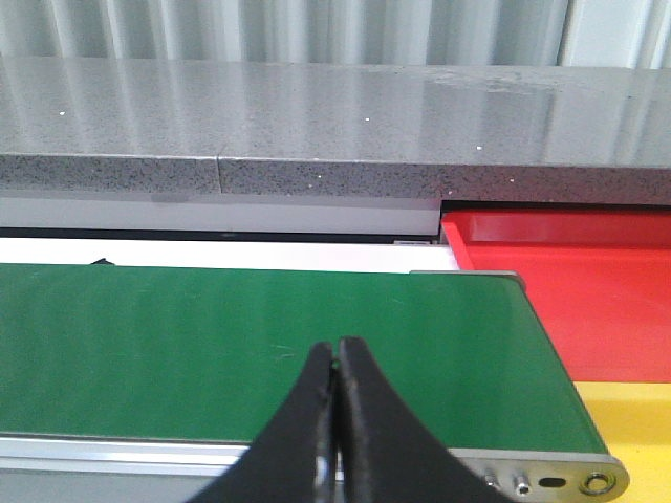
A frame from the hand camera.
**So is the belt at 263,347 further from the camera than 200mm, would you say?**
yes

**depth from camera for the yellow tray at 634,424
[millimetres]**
The yellow tray at 634,424 has a depth from the camera of 313mm.

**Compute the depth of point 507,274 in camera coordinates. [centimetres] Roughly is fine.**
Relative to the camera, point 507,274 sits at a depth of 36cm.

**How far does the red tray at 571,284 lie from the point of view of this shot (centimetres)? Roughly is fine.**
In camera coordinates, the red tray at 571,284 has a depth of 48cm.

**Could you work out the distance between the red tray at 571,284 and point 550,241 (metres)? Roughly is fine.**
The red tray at 571,284 and point 550,241 are 0.07m apart.

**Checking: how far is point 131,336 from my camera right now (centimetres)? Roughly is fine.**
The distance between the lens and point 131,336 is 30cm.

